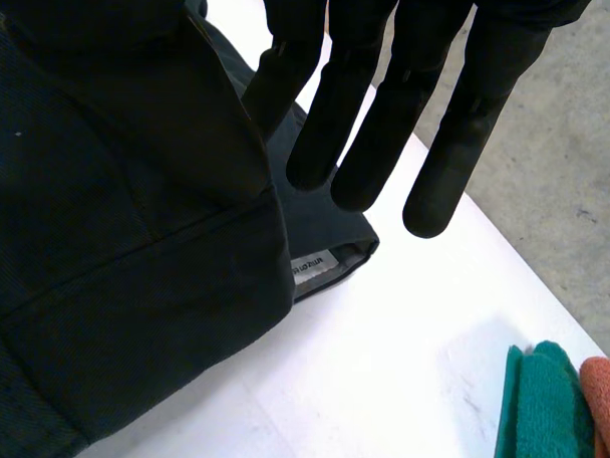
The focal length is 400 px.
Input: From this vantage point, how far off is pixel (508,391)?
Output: around 34.9cm
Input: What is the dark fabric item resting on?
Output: A white table
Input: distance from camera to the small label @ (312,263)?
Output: around 27.7cm
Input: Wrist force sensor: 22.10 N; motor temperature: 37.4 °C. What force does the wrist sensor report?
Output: The wrist sensor reports a force of 22.10 N.
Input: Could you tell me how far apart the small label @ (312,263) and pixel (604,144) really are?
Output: around 51.1cm
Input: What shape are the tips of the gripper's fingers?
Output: The fingertips are rounded.
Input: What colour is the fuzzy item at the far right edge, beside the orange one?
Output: It is green.
